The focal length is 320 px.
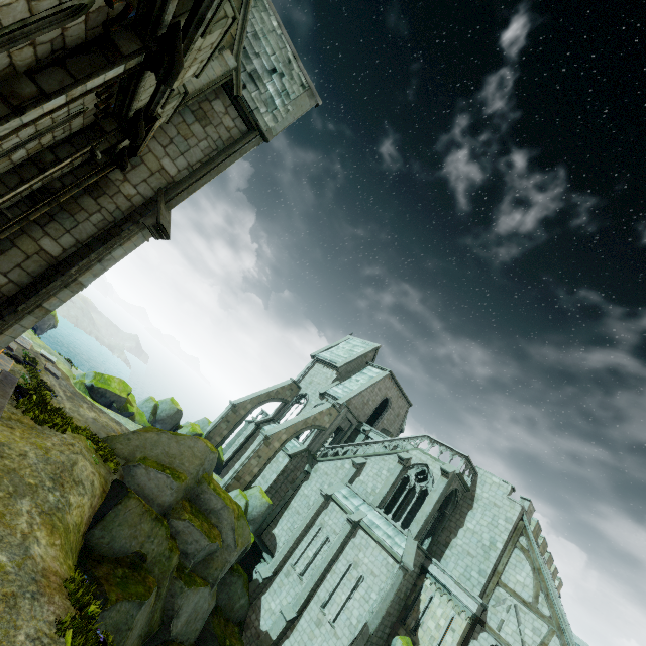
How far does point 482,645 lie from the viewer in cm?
1814

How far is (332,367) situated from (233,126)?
26.8 m

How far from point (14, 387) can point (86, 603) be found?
10.3m

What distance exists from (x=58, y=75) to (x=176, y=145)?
8.51 meters

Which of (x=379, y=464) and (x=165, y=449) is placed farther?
(x=379, y=464)

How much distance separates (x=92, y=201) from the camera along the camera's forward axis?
10375 mm

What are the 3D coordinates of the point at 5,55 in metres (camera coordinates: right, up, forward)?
(-3.27, 2.76, 3.33)

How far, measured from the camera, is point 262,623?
20.5 m

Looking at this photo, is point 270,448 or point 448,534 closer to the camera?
point 448,534

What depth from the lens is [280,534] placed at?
25.6 metres

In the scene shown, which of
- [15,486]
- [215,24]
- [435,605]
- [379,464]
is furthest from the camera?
[379,464]

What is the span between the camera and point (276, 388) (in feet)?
112

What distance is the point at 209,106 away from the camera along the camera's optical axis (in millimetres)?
11922

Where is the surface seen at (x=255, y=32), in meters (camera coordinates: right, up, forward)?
(-2.79, 12.04, 13.41)

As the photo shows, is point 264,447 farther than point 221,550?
Yes

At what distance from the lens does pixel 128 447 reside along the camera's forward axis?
17.2 m

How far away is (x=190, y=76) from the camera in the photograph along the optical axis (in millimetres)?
7426

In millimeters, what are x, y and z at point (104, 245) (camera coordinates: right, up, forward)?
(-7062, 2495, 10438)

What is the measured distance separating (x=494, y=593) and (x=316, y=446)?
15.5m

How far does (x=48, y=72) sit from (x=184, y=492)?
1836 centimetres

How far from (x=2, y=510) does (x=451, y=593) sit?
22635 mm

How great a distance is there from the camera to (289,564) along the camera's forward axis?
22547mm

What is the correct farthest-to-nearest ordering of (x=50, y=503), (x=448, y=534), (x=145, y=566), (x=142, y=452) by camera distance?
(x=448, y=534), (x=142, y=452), (x=145, y=566), (x=50, y=503)
